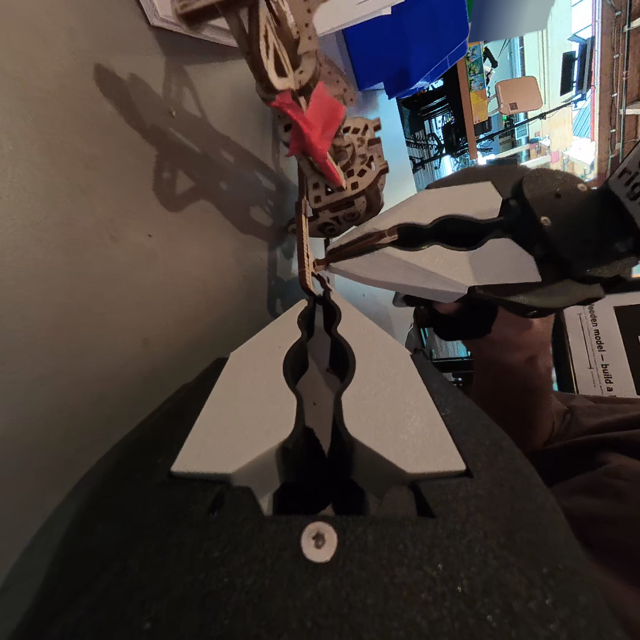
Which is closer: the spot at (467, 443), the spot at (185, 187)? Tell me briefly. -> The spot at (467, 443).
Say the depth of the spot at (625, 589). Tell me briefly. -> 183 mm or so.
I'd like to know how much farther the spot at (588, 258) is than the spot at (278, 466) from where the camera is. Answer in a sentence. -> It's 82 mm deeper.
